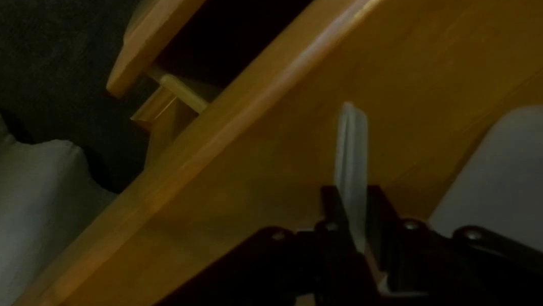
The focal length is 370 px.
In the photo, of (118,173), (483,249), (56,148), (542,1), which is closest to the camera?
(483,249)

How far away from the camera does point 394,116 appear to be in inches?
6.51

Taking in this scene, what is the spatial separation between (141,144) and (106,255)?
36.36 inches

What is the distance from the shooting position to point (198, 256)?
19.8cm

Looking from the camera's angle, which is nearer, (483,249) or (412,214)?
(483,249)

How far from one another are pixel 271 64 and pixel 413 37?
5.8cm

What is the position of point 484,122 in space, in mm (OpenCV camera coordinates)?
(101, -14, 173)

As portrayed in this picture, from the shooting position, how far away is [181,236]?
189mm

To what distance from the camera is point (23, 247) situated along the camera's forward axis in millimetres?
751

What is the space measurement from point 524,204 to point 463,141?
0.138ft

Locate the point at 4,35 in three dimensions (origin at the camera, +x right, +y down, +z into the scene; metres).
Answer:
(-0.626, -0.275, 0.910)

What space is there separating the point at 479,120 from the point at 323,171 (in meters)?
0.077

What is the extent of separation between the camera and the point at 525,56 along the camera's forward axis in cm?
15.7

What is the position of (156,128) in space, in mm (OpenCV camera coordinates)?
(-128, -27, 421)

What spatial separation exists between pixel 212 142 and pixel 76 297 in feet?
0.385

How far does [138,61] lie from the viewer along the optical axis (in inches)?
9.81

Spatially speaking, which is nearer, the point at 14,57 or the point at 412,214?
the point at 412,214

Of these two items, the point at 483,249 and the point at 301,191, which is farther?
the point at 301,191

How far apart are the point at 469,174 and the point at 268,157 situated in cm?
10.3

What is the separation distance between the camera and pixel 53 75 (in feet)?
3.153

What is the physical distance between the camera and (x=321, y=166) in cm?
17.5

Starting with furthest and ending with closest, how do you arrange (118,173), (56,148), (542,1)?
(118,173)
(56,148)
(542,1)

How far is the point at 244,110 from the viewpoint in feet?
0.527
